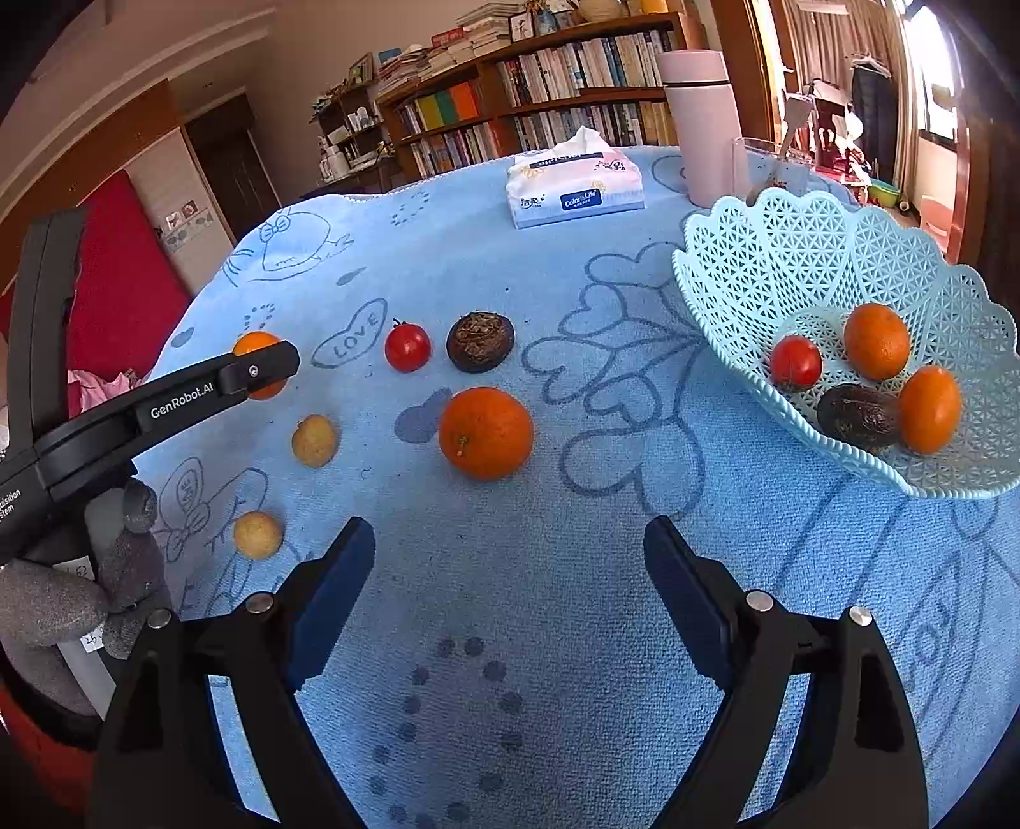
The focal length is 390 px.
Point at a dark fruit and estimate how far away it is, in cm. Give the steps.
Pixel: (479, 340)
Edges: (447, 342), (514, 342)
Apparent span = 514 - 447 = 67 px
Actual span ~ 3.7 cm
Depth = focal length * actual span / apparent span = 390 * 3.7 / 67 = 21.5 cm
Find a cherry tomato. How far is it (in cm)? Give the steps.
Pixel: (408, 349)
Edges: (402, 372), (413, 324)
Apparent span = sqrt((413 - 402)**2 + (372 - 324)**2) = 49 px
Actual span ~ 3.0 cm
Depth = focal length * actual span / apparent span = 390 * 3.0 / 49 = 23.9 cm
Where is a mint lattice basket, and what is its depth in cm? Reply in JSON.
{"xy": [773, 269], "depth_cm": 18.4}
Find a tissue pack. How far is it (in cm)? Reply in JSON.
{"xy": [582, 176], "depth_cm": 30.0}
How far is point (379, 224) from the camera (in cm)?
46.8
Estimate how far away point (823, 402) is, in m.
0.119
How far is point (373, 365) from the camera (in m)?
0.253
